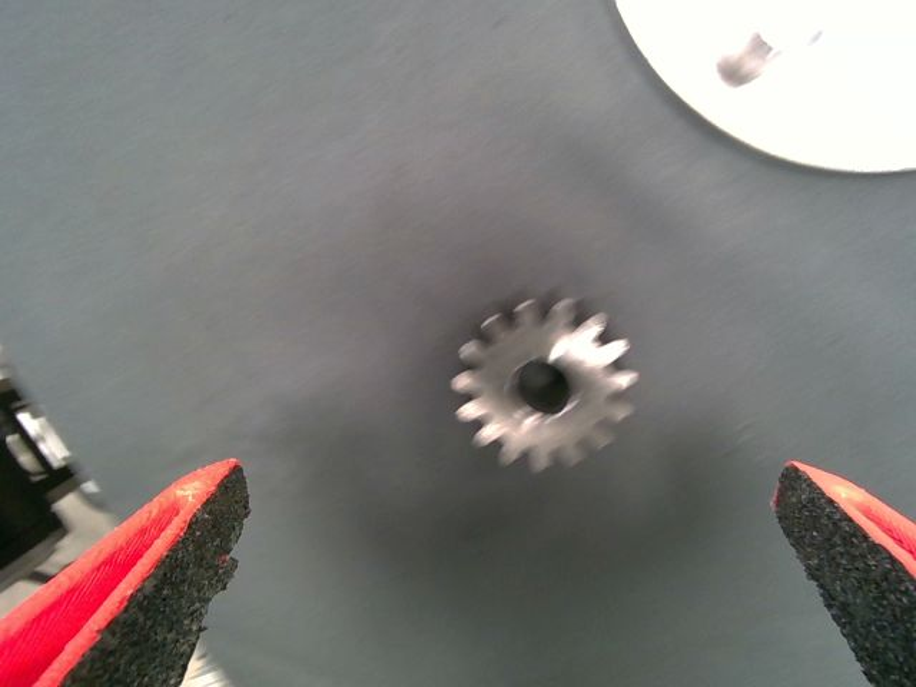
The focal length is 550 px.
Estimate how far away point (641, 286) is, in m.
0.15
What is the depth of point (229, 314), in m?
0.16
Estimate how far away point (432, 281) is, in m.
0.15
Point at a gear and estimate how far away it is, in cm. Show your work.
Position in the image: (546, 385)
Edge pixels: (480, 421), (619, 339)
Apparent size = sqrt((619 - 480)**2 + (421 - 339)**2) = 161 px
Actual size ~ 3.8 cm
Distance from the camera = focal length * actual size / apparent size = 550 * 3.8 / 161 = 13.0 cm
